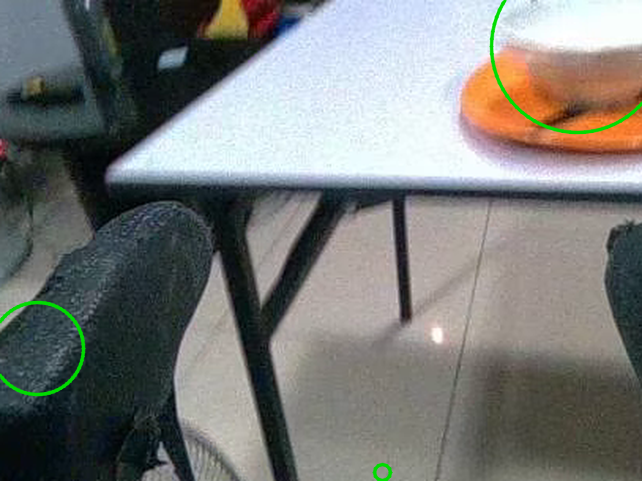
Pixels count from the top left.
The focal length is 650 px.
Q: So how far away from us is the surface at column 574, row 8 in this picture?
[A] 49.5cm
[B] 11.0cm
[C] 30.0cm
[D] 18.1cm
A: [A]
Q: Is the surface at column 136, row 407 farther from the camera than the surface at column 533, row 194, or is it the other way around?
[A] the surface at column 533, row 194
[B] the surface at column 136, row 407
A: [A]
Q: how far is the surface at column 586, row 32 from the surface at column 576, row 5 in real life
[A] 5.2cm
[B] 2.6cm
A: [B]
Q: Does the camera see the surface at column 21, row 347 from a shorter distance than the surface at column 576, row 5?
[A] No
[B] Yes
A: [B]
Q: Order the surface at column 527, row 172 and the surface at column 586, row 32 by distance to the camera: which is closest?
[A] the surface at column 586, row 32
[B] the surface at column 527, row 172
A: [B]
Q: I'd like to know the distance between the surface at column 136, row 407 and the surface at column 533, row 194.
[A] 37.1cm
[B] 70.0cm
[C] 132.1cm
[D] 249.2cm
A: [A]
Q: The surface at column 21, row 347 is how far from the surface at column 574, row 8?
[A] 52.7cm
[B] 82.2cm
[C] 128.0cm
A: [A]
